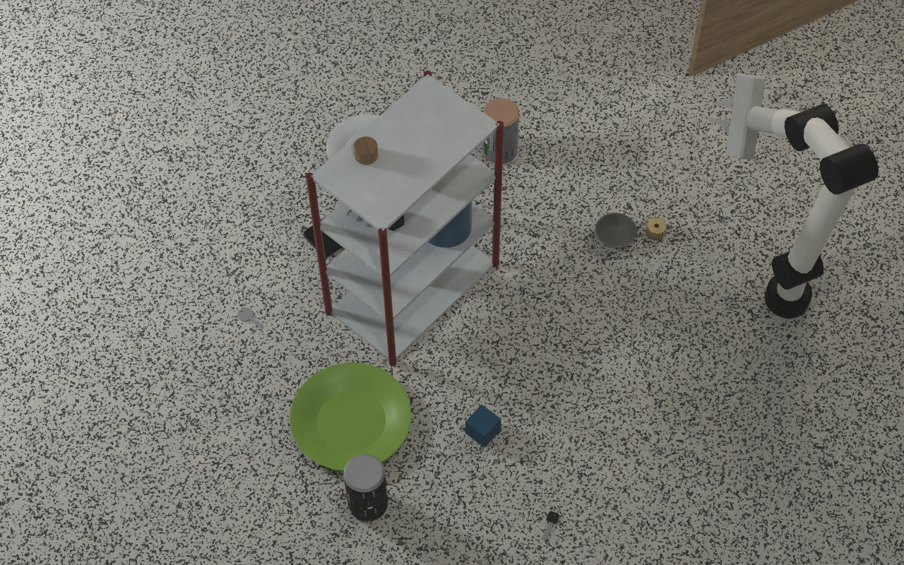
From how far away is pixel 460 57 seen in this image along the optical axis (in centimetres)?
311.9

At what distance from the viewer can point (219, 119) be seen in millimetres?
3042

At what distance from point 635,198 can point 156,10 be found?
1.040 m

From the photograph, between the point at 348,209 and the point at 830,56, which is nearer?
the point at 348,209

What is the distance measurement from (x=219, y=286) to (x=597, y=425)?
2.355 feet

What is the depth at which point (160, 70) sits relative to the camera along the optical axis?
3.106m

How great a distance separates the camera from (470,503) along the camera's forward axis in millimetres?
2616

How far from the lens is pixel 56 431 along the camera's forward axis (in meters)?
2.691

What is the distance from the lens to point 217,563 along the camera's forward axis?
8.411ft

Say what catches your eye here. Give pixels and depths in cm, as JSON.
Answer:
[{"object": "block", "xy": [483, 426], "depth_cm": 264.4}]

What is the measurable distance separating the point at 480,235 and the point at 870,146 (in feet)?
2.645

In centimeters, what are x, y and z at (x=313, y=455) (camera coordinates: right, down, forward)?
(-23.0, 28.7, 264.3)

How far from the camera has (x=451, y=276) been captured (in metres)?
2.842

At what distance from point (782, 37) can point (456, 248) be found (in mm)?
885

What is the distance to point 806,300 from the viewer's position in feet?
9.115

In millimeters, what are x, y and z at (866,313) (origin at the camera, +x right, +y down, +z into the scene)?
(731, 54, 2805)

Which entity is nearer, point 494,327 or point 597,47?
point 494,327
